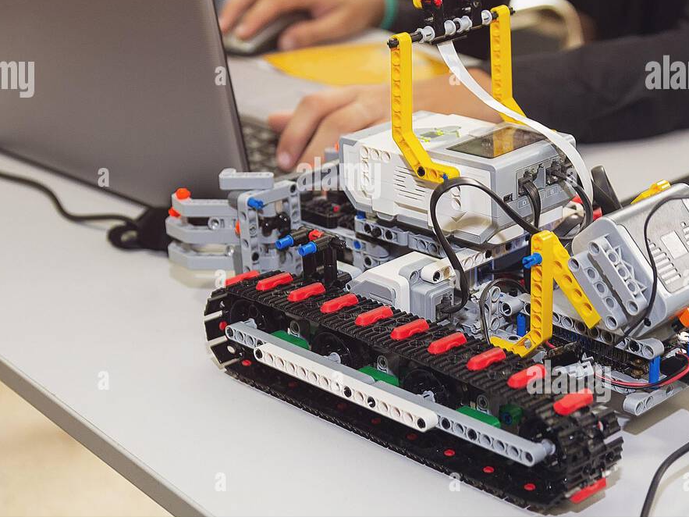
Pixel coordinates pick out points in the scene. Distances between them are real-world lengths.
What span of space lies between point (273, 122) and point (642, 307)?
603 millimetres

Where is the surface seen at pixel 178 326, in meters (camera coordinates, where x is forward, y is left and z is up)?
(0.84, 0.14, -0.06)

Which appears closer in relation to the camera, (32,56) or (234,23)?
(32,56)

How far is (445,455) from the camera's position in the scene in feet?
2.09

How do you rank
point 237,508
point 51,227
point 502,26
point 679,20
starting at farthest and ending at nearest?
1. point 679,20
2. point 51,227
3. point 502,26
4. point 237,508

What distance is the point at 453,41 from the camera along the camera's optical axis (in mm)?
743

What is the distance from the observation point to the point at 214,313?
0.78 meters

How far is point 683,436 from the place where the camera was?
2.24 feet

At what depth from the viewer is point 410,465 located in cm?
66

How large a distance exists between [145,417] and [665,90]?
0.75 metres

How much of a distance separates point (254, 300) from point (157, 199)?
1.03 ft

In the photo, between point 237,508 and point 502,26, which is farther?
point 502,26

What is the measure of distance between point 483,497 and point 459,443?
0.12ft

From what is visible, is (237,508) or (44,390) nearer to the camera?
(237,508)

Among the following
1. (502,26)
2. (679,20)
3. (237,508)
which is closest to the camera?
(237,508)

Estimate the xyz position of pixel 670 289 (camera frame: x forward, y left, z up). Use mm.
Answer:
(632, -204, -19)

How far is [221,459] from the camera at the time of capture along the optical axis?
2.19 feet

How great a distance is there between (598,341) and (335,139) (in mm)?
439

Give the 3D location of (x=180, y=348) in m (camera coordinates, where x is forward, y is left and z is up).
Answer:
(0.80, 0.13, -0.07)

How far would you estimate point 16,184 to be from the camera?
110 cm

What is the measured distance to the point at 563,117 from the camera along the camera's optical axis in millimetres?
1128

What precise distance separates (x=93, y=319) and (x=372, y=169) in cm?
28

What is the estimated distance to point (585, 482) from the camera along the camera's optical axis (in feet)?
1.97
